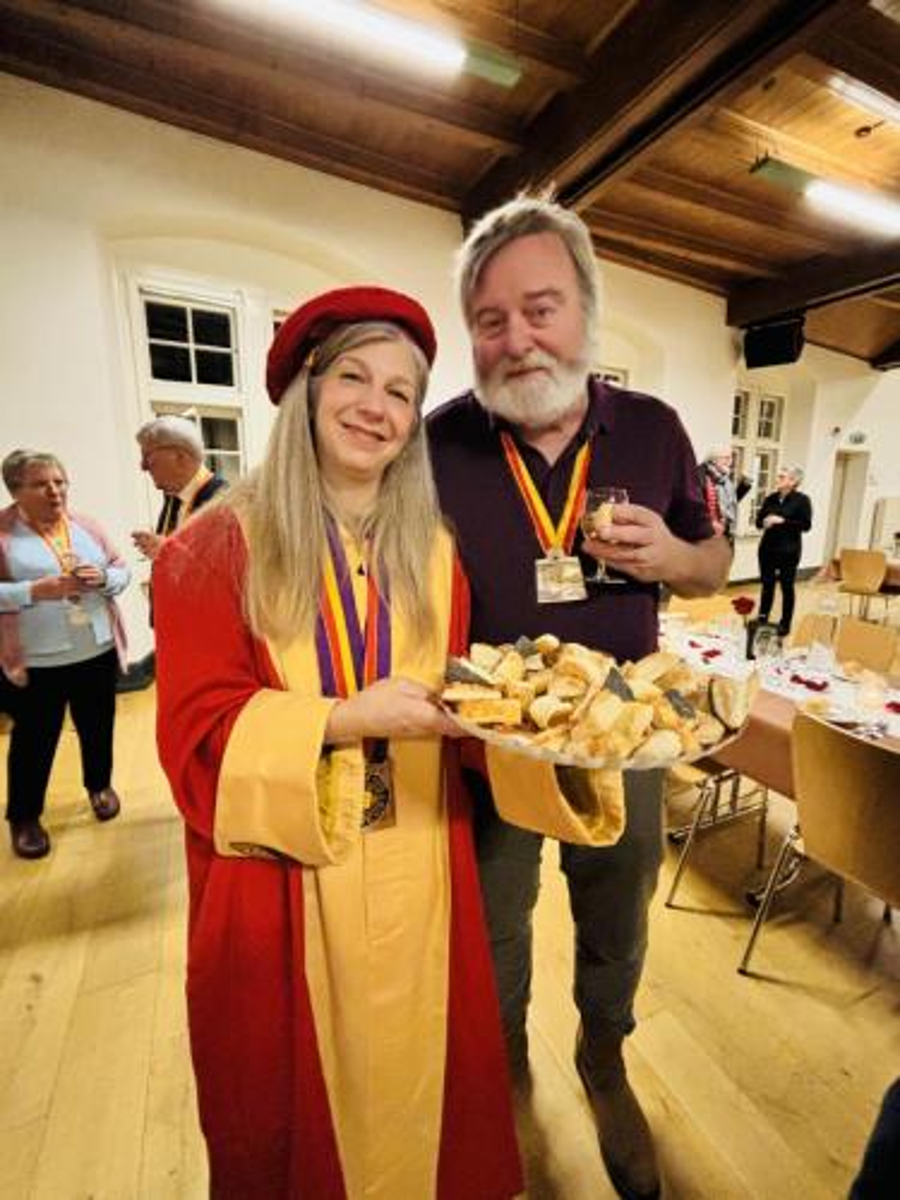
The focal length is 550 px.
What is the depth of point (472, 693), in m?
0.810
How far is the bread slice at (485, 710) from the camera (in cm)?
79.7
